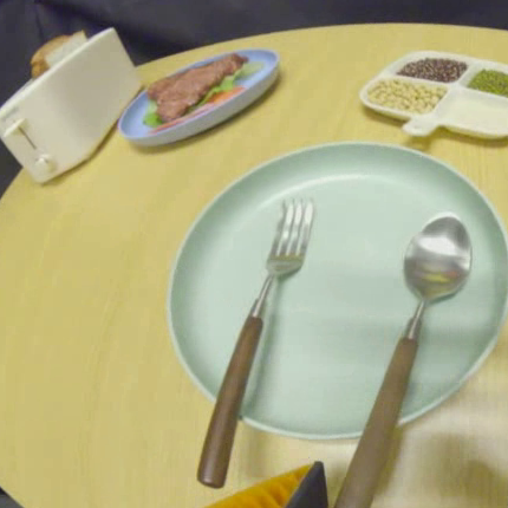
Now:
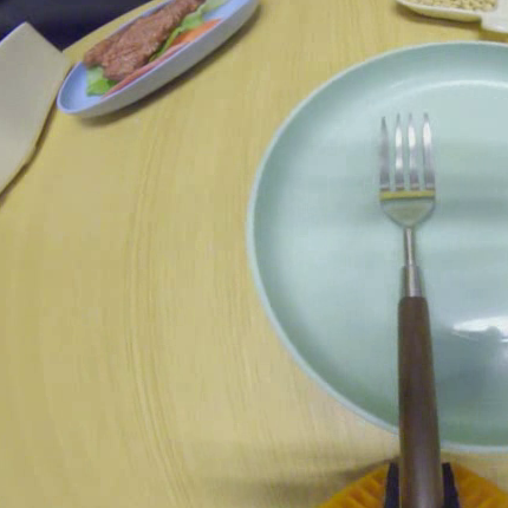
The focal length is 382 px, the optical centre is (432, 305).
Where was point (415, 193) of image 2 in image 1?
[290, 256]
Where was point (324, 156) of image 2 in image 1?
[248, 219]
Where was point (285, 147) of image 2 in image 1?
[223, 208]
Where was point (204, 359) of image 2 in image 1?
[137, 328]
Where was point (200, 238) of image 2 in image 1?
[166, 254]
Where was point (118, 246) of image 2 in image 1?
[121, 243]
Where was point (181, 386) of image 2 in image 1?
[117, 340]
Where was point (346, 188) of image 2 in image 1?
[252, 243]
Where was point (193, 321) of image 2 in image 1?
[141, 303]
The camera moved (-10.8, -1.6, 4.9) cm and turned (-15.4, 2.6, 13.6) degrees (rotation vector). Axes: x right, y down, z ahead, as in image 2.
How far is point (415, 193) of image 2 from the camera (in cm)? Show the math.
Same point in image 1: (290, 256)
Lens distortion: too large to triangulate
Estimated depth ≈ 16.1 cm
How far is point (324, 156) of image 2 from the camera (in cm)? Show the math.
Same point in image 1: (248, 219)
Lens distortion: too large to triangulate
Estimated depth ≈ 15.8 cm
